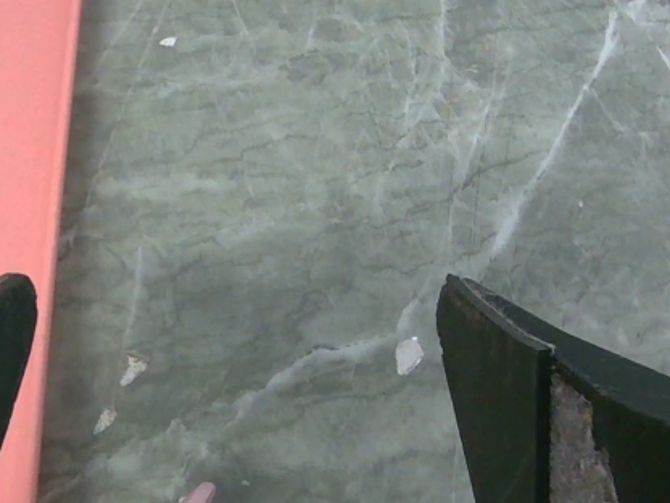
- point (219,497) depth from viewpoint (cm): 18.2
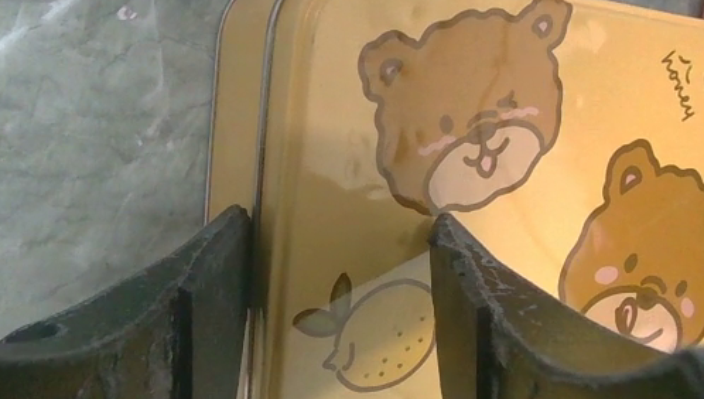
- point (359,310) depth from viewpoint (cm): 14.2
